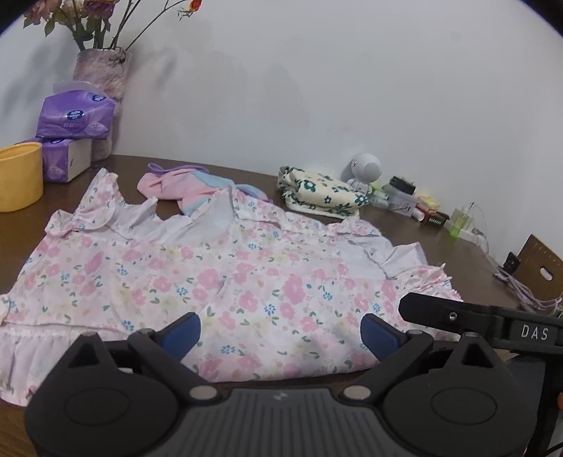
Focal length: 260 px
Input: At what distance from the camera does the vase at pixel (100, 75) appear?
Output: 315 millimeters.
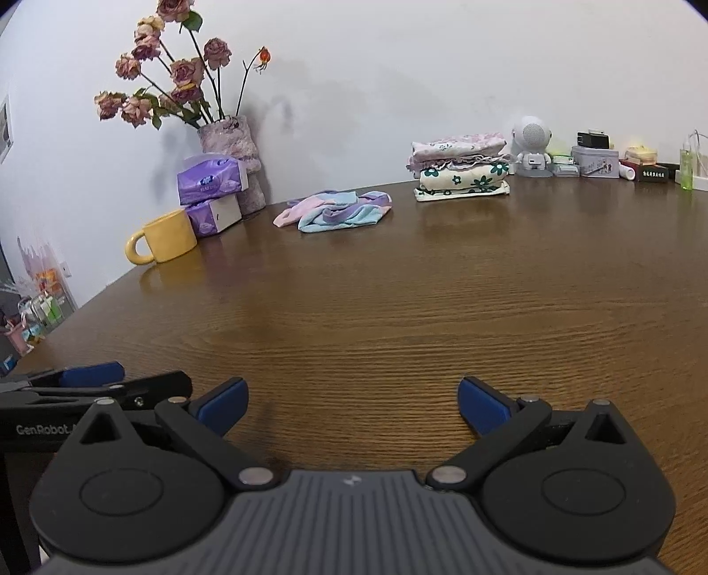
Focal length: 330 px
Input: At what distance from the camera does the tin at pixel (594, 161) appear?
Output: 520 millimeters.
